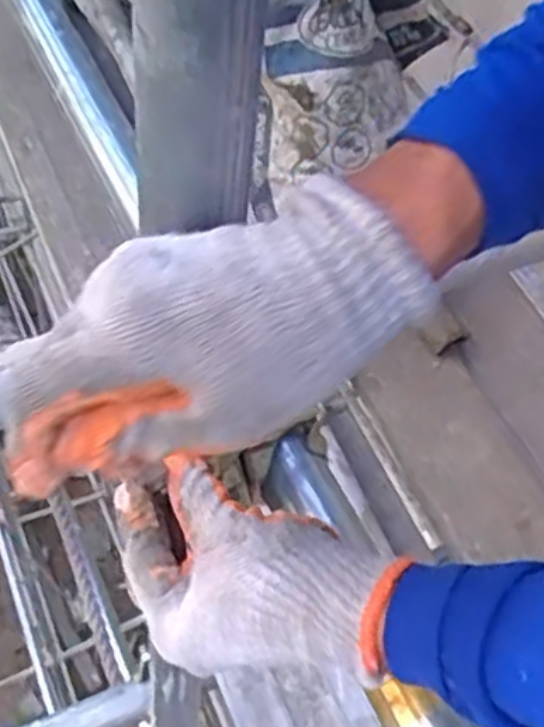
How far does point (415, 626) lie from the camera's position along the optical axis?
0.39 meters

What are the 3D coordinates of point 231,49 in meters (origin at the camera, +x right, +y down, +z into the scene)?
(-0.014, -0.107, 0.308)

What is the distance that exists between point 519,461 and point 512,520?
10.1 centimetres

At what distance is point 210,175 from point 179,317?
78mm

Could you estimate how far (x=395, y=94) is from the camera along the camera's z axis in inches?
43.90

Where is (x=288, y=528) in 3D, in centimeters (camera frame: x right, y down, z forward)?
(0.8, 7.7, 43.8)

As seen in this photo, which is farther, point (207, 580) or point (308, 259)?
point (207, 580)

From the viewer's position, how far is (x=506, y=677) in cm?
36.7

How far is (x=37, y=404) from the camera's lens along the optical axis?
0.31m

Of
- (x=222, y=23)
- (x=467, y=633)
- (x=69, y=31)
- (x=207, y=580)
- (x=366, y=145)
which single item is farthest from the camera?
(x=366, y=145)

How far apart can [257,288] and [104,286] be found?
0.05m

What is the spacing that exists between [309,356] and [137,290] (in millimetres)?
64

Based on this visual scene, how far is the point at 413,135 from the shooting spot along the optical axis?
0.36m

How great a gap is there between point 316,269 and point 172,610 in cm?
20.6

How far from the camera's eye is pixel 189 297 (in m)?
0.31

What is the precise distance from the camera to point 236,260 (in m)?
0.32

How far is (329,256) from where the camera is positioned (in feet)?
1.06

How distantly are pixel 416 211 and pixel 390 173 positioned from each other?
0.02 meters

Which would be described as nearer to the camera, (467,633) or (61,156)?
(467,633)

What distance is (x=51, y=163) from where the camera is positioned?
4.603 feet

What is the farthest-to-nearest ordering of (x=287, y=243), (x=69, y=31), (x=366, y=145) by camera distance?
(x=366, y=145)
(x=69, y=31)
(x=287, y=243)

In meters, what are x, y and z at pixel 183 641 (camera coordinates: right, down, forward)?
(-0.043, 0.133, 0.447)

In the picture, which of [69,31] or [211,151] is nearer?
[211,151]
